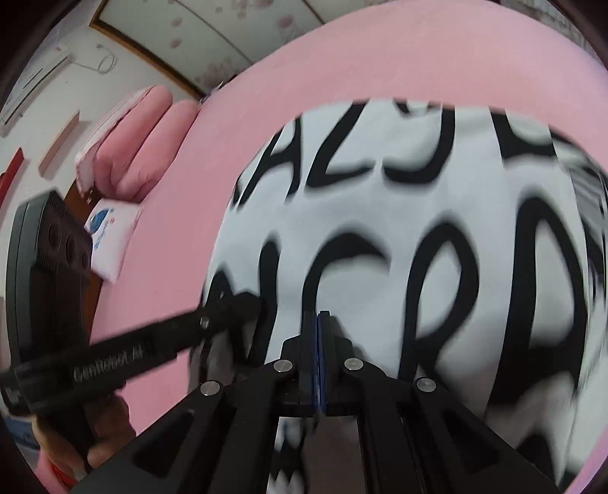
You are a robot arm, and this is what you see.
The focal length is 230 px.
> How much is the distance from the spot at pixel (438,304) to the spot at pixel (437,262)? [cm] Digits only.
1.8
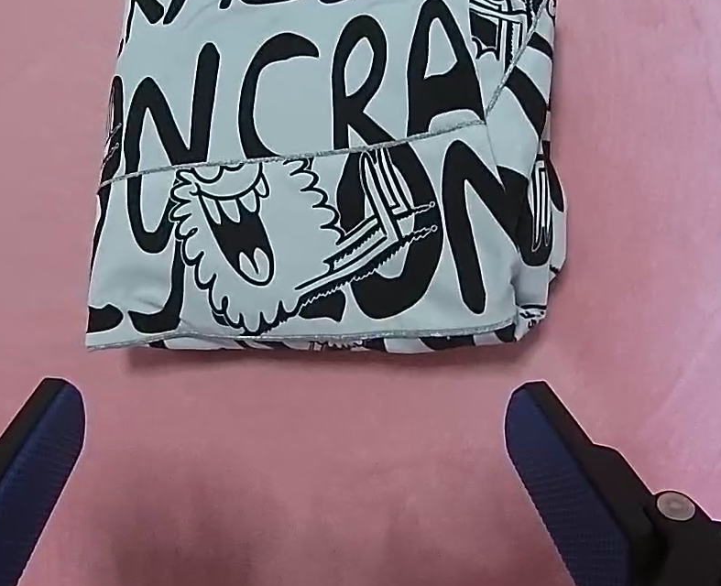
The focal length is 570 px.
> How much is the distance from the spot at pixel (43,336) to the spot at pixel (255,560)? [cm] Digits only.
24.6
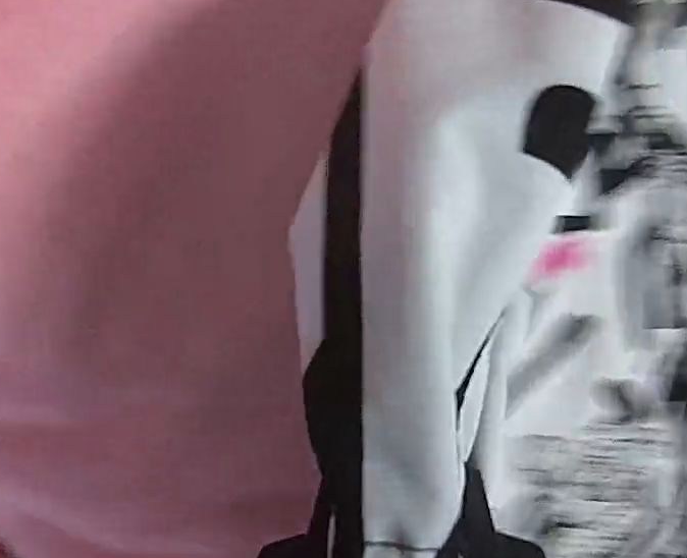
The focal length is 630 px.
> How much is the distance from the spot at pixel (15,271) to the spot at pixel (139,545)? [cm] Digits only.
9.7
